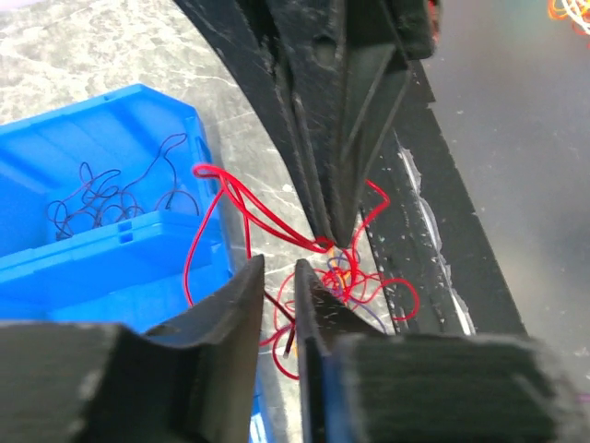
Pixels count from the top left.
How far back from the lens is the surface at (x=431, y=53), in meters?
0.141 m
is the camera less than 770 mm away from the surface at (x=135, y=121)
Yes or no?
Yes
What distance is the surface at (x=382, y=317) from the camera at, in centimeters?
36.3 cm
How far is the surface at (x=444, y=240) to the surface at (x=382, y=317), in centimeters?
10.5 cm
